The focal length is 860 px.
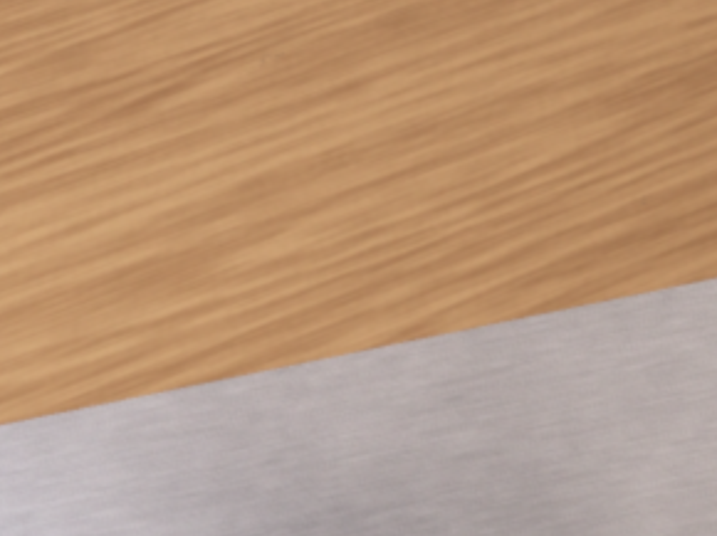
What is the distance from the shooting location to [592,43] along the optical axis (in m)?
0.30

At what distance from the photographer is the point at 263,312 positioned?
0.879 feet

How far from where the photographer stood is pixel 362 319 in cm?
26.7

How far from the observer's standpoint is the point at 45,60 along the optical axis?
30.0cm

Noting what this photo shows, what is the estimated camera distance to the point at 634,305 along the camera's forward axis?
266 millimetres

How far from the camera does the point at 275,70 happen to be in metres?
0.30

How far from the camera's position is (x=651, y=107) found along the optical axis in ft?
0.95
